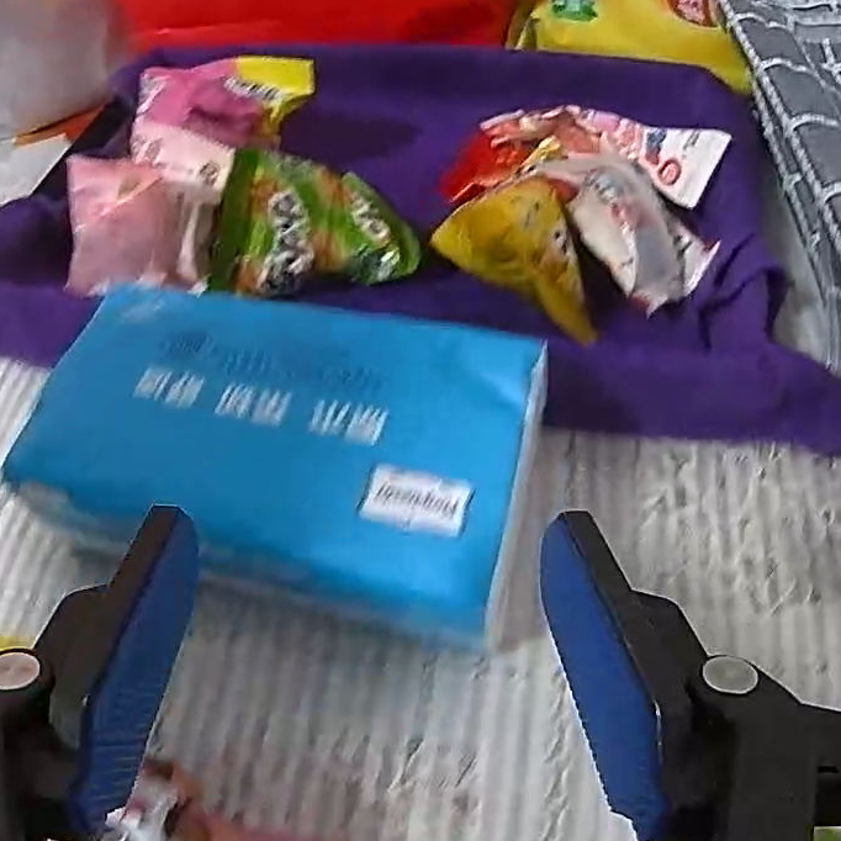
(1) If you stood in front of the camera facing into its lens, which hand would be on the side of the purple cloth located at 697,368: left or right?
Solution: left
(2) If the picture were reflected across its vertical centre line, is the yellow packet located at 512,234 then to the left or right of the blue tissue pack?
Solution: left
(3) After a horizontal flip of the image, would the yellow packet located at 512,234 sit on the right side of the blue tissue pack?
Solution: no
